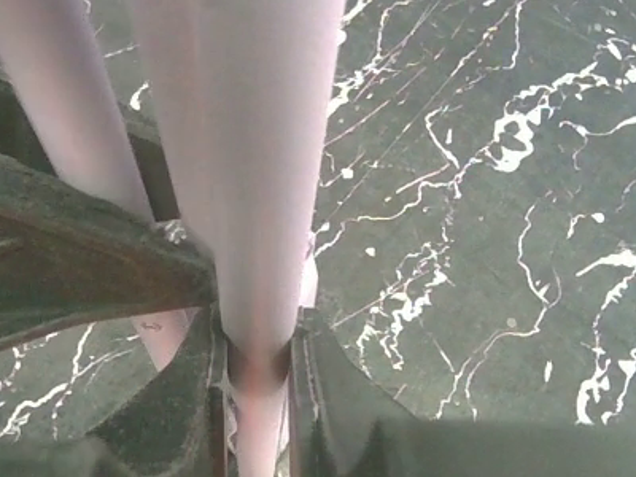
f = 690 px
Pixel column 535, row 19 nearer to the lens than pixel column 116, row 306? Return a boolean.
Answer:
False
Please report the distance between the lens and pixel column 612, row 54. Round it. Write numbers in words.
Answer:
Forty-four centimetres.
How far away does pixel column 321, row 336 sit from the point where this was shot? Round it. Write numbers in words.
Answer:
Twelve centimetres.
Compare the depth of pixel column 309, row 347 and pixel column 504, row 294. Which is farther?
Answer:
Pixel column 504, row 294.
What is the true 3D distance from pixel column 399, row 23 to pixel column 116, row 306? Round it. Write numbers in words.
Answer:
Thirty-five centimetres.
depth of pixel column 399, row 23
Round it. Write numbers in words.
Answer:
Forty-four centimetres.
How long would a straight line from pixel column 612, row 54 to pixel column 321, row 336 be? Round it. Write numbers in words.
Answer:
Thirty-nine centimetres.
